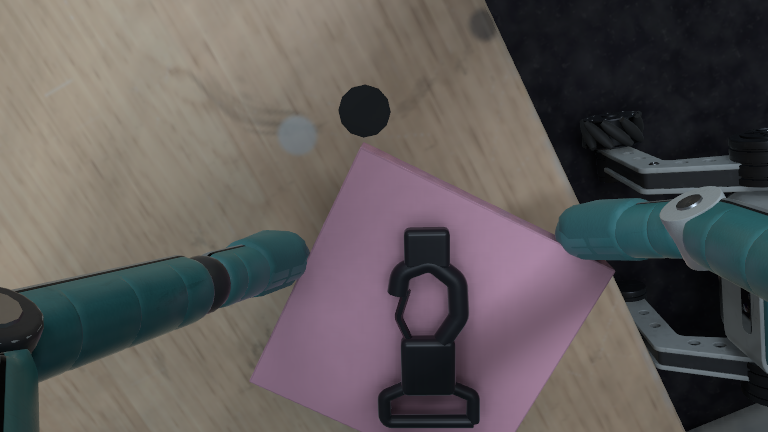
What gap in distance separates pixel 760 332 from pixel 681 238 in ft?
2.511

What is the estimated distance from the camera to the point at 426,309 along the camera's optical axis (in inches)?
6.63

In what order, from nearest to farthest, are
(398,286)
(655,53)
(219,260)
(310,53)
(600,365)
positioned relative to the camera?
1. (219,260)
2. (398,286)
3. (310,53)
4. (600,365)
5. (655,53)

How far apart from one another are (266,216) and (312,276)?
0.071 metres

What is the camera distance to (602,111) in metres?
1.075

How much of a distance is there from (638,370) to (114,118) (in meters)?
0.223

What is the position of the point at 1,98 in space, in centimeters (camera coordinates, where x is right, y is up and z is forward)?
(-14.1, 4.3, 22.5)

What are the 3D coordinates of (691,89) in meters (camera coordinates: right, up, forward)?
(0.534, 0.220, 1.059)

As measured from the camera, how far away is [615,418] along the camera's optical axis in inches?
9.73

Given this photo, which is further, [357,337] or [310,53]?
[310,53]

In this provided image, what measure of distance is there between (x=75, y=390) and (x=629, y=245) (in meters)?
0.228

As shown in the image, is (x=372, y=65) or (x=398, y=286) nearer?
(x=398, y=286)

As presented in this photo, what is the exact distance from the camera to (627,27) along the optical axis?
3.406 feet

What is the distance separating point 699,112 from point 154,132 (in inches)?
42.01

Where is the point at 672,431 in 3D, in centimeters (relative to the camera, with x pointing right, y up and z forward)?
(11.7, -8.7, 24.7)

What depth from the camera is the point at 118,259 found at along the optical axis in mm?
239

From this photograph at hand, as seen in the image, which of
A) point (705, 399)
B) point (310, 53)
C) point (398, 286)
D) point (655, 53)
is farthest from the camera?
point (705, 399)

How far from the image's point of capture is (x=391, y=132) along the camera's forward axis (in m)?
0.222

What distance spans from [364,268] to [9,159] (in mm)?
155

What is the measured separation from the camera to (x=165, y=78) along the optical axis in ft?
0.724

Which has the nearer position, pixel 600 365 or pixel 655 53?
pixel 600 365

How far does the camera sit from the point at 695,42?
103.9cm

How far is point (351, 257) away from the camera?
0.165 meters
